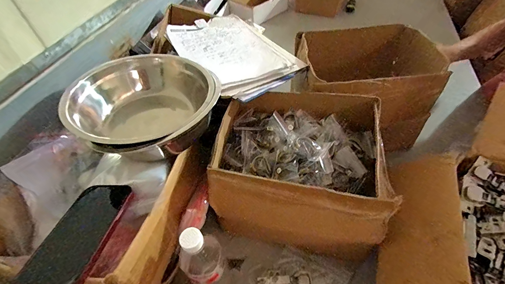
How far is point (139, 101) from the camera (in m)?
0.444
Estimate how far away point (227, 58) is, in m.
0.638
